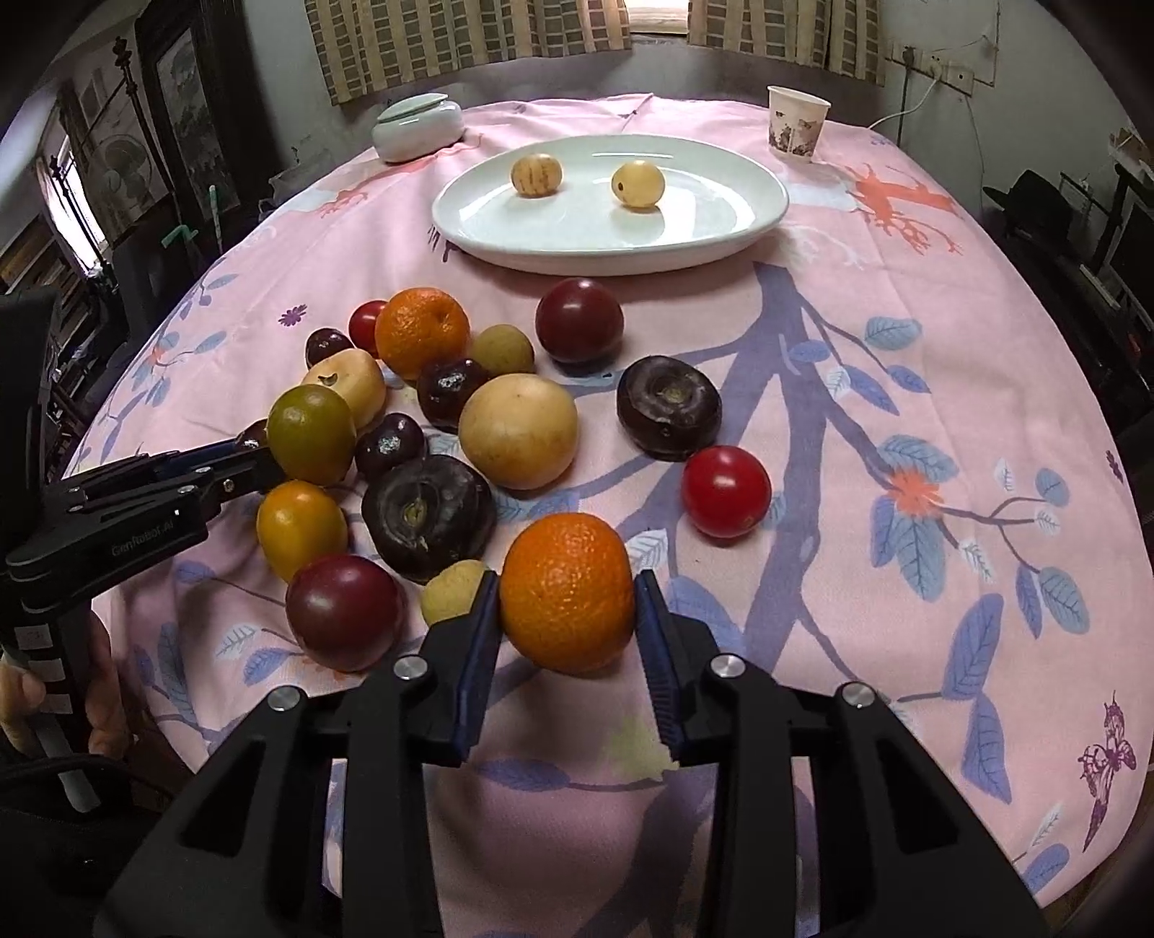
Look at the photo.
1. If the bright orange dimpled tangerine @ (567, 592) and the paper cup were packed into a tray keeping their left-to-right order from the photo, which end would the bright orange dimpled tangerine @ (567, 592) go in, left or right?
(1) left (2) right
1
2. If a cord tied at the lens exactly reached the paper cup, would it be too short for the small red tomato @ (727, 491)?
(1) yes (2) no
2
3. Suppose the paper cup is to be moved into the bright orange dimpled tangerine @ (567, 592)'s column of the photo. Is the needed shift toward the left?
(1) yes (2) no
1
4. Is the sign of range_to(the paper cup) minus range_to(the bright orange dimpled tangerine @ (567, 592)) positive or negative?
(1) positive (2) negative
1
